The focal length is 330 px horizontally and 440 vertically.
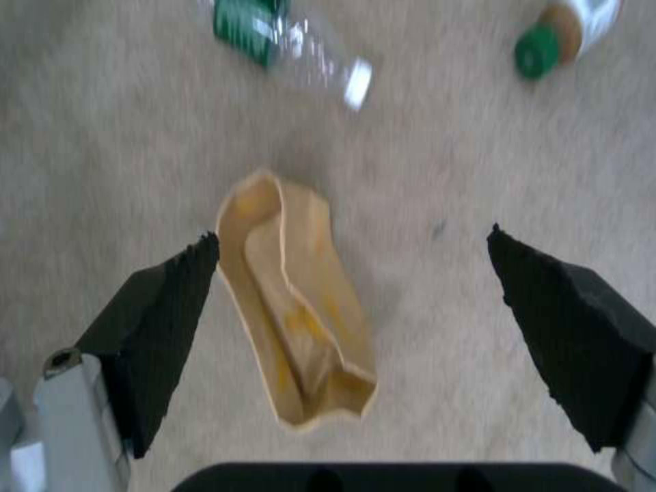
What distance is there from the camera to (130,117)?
32.7 centimetres

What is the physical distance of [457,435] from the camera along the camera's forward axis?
0.352 meters

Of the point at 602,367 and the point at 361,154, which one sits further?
the point at 361,154

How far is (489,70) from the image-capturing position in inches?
14.02

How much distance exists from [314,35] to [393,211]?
0.151 meters

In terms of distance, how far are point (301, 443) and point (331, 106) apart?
0.853ft

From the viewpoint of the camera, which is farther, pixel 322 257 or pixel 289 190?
pixel 322 257

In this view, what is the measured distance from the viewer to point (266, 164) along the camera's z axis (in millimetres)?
337

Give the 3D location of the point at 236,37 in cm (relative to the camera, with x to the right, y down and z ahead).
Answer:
(-8.3, -14.2, 30.1)

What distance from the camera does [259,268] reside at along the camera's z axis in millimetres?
332

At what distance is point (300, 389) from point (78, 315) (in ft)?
0.735

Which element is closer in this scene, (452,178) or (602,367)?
(602,367)

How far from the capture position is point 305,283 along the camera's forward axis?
0.298 metres

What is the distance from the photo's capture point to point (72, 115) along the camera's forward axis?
0.323 meters

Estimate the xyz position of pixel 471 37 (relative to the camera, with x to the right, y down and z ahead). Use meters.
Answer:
(0.154, -0.167, 0.355)

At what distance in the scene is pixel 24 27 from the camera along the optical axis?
318mm

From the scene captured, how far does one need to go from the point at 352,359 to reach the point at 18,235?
337 millimetres

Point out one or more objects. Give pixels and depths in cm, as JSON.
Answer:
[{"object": "carton", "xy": [294, 329], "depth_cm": 33.2}]
